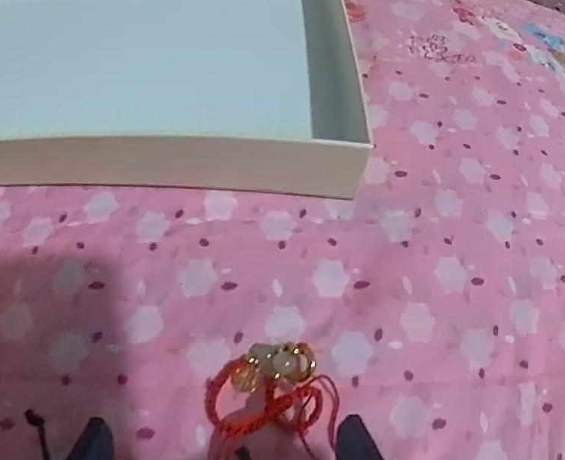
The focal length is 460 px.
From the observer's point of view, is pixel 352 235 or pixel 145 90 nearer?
pixel 352 235

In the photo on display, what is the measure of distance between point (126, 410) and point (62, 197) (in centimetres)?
10.4

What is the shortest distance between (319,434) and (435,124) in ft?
0.558

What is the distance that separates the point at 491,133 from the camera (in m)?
0.239

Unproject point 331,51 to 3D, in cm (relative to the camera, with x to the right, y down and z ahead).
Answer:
(3.0, -10.1, 24.9)

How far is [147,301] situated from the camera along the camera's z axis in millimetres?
169

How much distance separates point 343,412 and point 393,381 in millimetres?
23

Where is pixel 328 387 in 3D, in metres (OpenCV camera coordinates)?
(0.017, 0.055, 0.156)

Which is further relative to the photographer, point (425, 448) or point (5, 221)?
point (5, 221)

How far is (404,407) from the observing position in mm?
154

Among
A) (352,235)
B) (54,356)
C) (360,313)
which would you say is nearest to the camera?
(54,356)

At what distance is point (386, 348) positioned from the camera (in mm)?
167

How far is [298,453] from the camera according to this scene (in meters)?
0.142

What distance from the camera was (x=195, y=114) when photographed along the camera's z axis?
230mm

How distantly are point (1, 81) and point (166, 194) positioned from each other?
153 mm

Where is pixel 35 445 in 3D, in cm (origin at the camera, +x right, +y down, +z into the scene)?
(-8.5, 7.2, 13.1)

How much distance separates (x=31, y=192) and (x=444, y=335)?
0.191 m

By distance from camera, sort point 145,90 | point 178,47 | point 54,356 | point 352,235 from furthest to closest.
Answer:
point 178,47 > point 145,90 > point 352,235 > point 54,356

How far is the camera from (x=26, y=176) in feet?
0.622

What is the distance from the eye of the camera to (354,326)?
0.171 metres

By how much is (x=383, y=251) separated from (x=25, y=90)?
0.218 metres

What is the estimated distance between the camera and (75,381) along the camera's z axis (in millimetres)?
147

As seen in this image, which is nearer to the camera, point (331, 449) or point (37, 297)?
point (331, 449)
